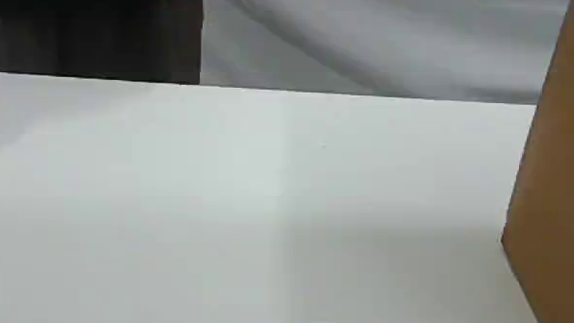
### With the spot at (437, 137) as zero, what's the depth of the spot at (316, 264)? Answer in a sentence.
My estimate is -6.4 in.

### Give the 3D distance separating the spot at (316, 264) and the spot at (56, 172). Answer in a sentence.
It's about 7.2 in.

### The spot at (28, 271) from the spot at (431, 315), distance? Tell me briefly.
8.1 in or so.

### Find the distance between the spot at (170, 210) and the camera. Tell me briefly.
Maybe 20.0 in.

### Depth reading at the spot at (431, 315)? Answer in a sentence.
I'd estimate 17.2 in.

